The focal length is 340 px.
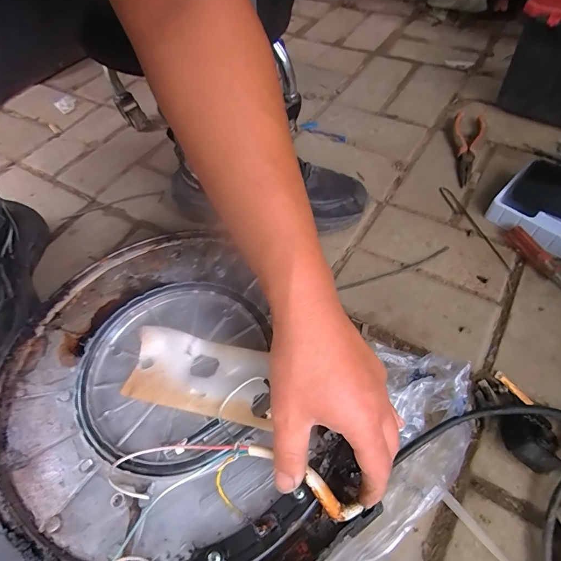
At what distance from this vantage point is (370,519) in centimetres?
24.8

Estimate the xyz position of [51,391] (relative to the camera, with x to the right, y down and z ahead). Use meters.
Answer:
(-0.206, 0.103, 0.326)

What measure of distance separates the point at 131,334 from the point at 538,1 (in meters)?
0.66

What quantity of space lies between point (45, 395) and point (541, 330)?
0.51 m

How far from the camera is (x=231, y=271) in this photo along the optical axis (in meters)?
0.38

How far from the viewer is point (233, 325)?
1.134 ft

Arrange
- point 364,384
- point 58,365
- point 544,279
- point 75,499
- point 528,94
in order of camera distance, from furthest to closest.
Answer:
point 528,94, point 544,279, point 58,365, point 75,499, point 364,384

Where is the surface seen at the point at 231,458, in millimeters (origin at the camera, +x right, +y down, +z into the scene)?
(-35, 131, 247)

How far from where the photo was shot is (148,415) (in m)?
0.31

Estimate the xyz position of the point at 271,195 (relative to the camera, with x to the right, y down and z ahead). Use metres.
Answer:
(-0.005, -0.052, 0.221)

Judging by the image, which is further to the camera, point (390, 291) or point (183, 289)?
point (390, 291)

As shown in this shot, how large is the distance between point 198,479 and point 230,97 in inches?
11.05

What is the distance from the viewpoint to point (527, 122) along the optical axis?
1.812ft

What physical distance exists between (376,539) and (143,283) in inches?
12.72

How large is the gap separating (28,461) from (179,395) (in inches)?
5.13

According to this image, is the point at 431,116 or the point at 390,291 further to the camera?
the point at 431,116

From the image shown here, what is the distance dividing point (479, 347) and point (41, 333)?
45.4 centimetres

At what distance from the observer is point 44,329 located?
1.185 ft

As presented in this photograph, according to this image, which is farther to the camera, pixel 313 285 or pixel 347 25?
pixel 347 25

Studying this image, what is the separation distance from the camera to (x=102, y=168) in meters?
0.62

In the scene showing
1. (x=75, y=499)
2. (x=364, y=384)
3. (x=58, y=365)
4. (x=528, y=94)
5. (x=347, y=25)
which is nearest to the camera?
(x=364, y=384)

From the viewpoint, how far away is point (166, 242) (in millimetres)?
408

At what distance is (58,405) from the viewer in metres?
0.32
